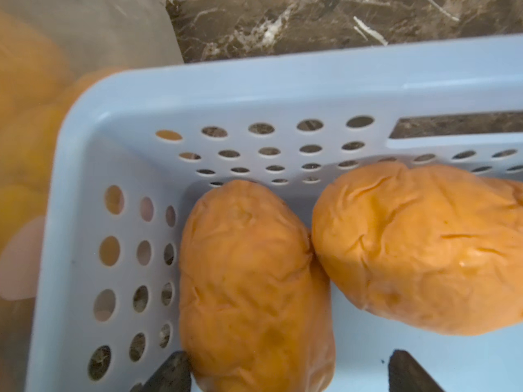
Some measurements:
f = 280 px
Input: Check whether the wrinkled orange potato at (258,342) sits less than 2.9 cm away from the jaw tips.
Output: Yes
